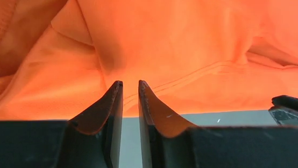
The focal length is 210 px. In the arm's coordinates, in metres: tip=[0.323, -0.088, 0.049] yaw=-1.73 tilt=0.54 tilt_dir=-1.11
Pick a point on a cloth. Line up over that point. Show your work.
Cloth: pixel (169, 20)
Where the gripper would land: (119, 72)
Offset right in the image ≈ 0.038 m
Offset up in the image ≈ 0.037 m
Image right, in the arm's axes = (cos(yaw), sin(yaw)) = (cos(-1.73), sin(-1.73)) = (-0.159, -0.987)
Image up, in the arm's axes = (-sin(yaw), cos(yaw)) = (0.987, -0.159)
Move = offset right × image right + offset up × image up = 0.038 × (-0.159, -0.987) + 0.037 × (0.987, -0.159) = (0.030, -0.043) m
New position = tip + move = (0.323, -0.088) + (0.030, -0.043) = (0.353, -0.131) m
Distance to move = √(0.030² + (-0.043)²) = 0.052 m
Lined up already (within 0.02 m)? 0.052 ≥ 0.02, so no
